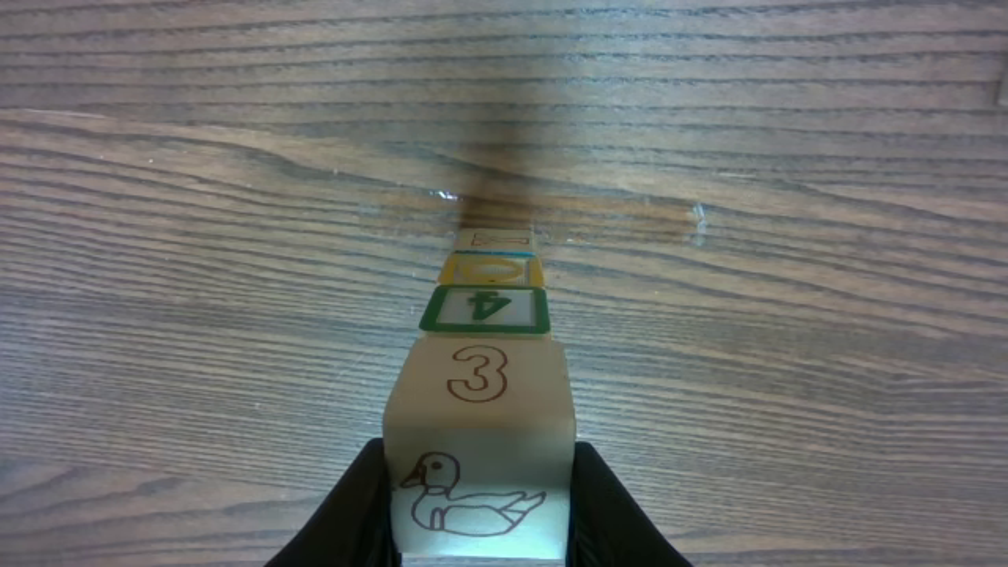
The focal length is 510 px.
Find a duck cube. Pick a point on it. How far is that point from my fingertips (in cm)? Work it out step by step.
Where the fingertips would meet: pixel (498, 468), depth ≈ 9.5 cm
Duck cube: pixel (478, 433), depth ≈ 7.9 cm
Ahead = object depth − fingertip depth = 7.9 − 9.5 = -1.6 cm
Right of the fingertips ≈ -0.3 cm
Down from the fingertips ≈ -1.1 cm
Total distance = √(ahead² + right² + down²) = √((-1.6)² + (-0.3)² + (-1.1)²) = 2.0 cm
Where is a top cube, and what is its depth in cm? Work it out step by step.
Pixel: (481, 241)
Opposite edges: (457, 240), (534, 242)
Span in pixels = √((534 − 457)² + (242 − 240)²) = 77 px
Physical span ≈ 2.7 cm
Distance = focal length × physical span / span in pixels = 510 × 2.7 / 77 = 17.9 cm
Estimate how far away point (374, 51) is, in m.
0.176
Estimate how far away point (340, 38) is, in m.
0.175
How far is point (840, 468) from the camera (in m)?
0.224
